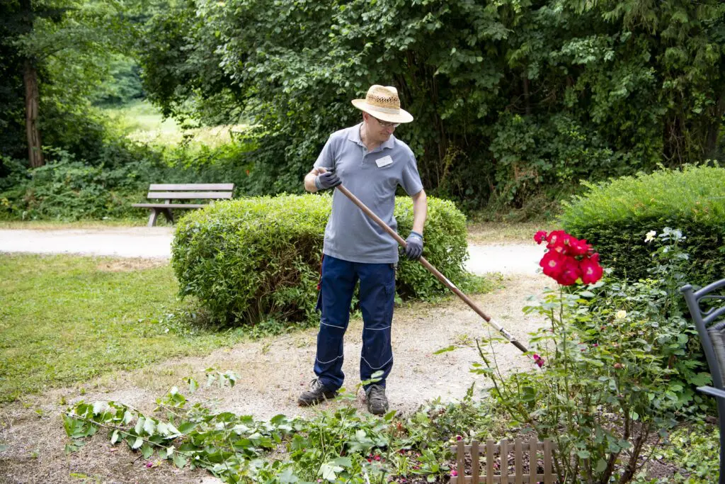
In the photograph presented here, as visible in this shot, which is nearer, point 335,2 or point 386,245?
point 386,245

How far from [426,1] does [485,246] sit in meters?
4.29

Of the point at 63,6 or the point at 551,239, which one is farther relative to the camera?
the point at 63,6

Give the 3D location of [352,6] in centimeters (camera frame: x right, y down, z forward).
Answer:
(-19, -428, 1285)

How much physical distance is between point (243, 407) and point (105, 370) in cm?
139

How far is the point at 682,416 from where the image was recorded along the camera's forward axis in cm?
409

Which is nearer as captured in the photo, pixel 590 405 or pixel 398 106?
pixel 590 405

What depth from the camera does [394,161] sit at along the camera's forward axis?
4.07m

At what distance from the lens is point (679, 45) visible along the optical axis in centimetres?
1140

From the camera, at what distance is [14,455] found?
3.58 metres

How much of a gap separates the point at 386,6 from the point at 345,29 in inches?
32.6

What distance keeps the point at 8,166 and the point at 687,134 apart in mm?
14873

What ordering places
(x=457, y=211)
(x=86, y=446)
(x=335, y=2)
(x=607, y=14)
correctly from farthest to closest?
(x=335, y=2) > (x=607, y=14) > (x=457, y=211) > (x=86, y=446)

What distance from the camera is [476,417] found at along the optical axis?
370cm

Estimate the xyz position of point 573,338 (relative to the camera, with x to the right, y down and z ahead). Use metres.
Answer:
(0.88, 0.40, 2.94)

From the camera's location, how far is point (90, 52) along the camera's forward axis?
1792 cm

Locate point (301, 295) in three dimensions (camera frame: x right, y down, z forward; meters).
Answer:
(-0.54, 0.47, 6.25)

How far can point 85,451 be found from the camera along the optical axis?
3584 mm

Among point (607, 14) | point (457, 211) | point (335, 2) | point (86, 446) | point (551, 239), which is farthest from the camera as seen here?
point (335, 2)

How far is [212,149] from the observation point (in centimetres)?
1991

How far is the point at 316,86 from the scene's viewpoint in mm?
13422

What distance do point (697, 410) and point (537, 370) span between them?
1521mm

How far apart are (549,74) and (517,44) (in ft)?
3.22
